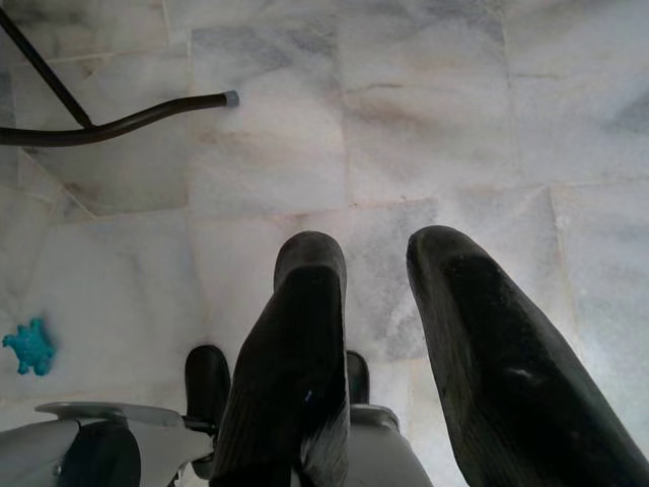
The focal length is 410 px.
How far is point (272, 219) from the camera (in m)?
0.669
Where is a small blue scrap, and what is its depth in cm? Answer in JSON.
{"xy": [29, 347], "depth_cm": 65.1}
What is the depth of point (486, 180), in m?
0.655
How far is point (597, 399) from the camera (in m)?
0.060
